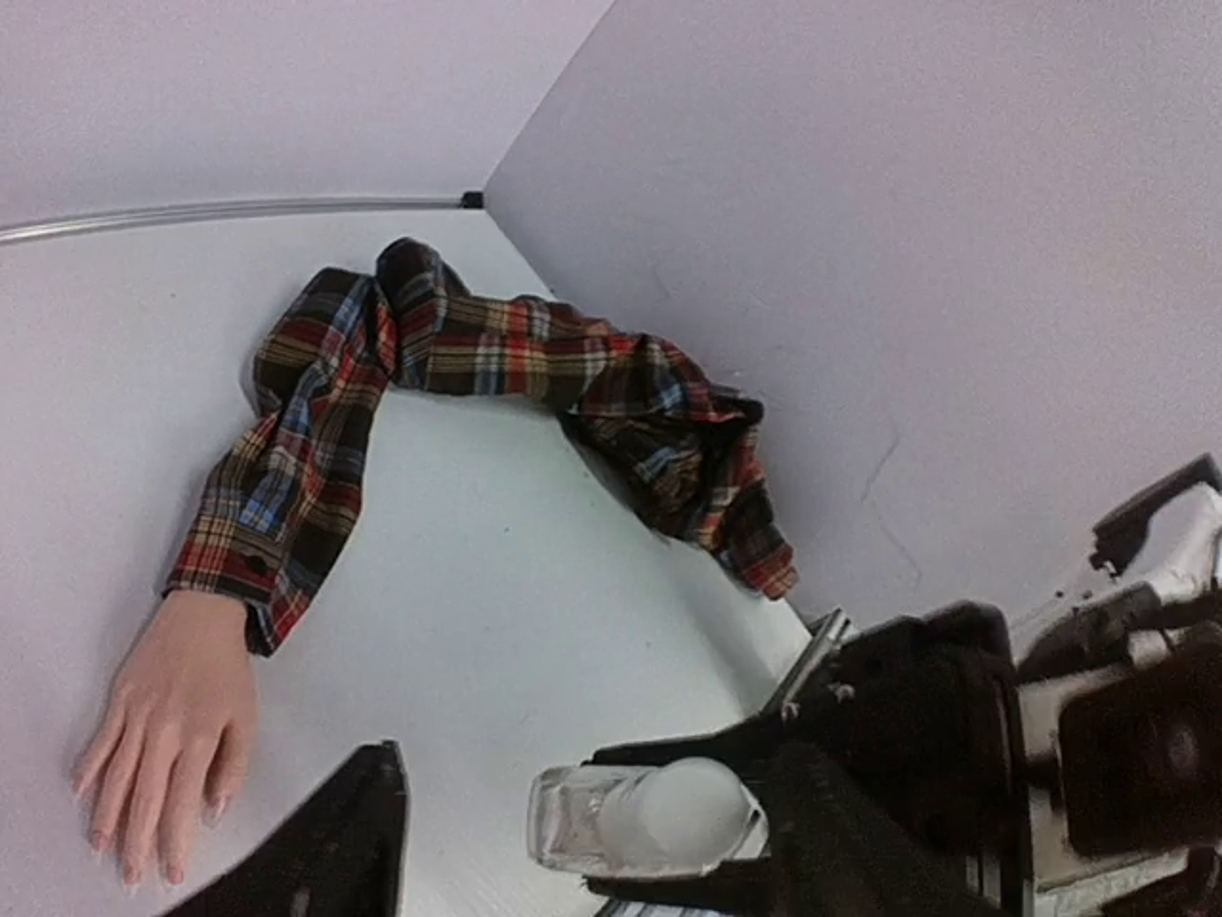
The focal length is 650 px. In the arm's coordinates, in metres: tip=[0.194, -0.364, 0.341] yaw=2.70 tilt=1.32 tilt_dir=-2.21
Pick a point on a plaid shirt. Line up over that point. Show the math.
Plaid shirt: pixel (273, 524)
Going straight down, the gripper lands at: (247, 876)
Gap right in the picture ~ -0.048 m (as if seen from straight overhead; perspective puts the point's pixel right of the landing spot)
Gap up in the picture ~ 0.211 m
Picture right, in the arm's axes = (cos(yaw), sin(yaw)) = (cos(2.70), sin(2.70)) = (-0.904, 0.427)
Picture up, in the arm's axes = (-sin(yaw), cos(yaw)) = (-0.427, -0.904)
Move = gap right * picture right + gap up * picture up = -0.048 * (-0.904, 0.427) + 0.211 * (-0.427, -0.904) = (-0.047, -0.211) m
Goal = tip + move = (0.194, -0.364) + (-0.047, -0.211) = (0.147, -0.575) m
Length of the move = sqrt((-0.047)**2 + (-0.211)**2) = 0.216 m
Lined up to begin with (within 0.02 m)? 0.216 >= 0.02, so no
